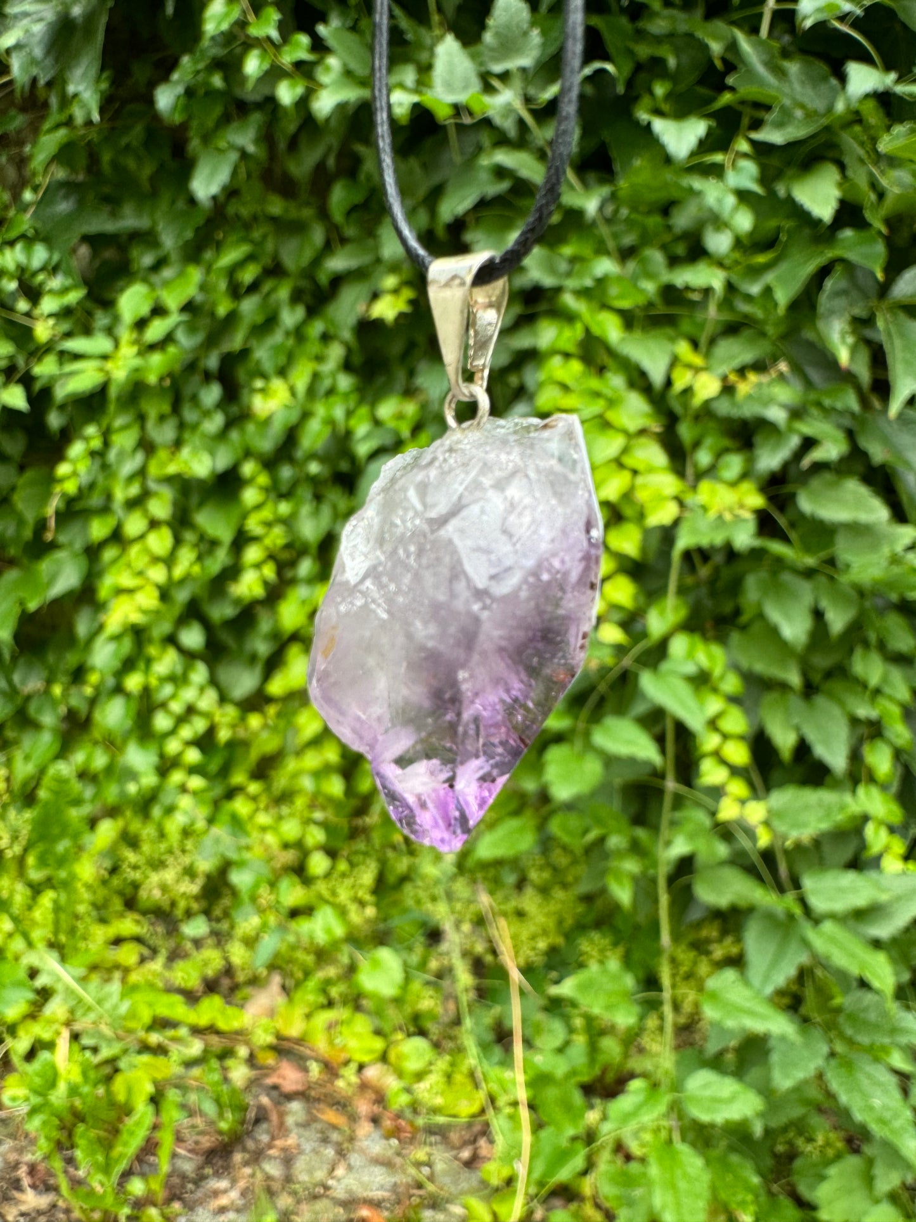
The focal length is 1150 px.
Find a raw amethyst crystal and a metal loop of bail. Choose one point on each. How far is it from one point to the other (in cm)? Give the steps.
Raw amethyst crystal: pixel (459, 614), depth ~ 8.5 cm
Metal loop of bail: pixel (466, 326), depth ~ 8.6 cm
Offset in the image plane ~ 2.2 cm
Depth offset = 8.6 - 8.5 = 0.1 cm
Distance = sqrt(offset in the image plane**2 + depth offset**2) = sqrt(2.2**2 + 0.1**2) = 2.2 cm
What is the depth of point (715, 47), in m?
0.123
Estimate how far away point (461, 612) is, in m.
0.085
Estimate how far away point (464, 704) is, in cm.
8.6
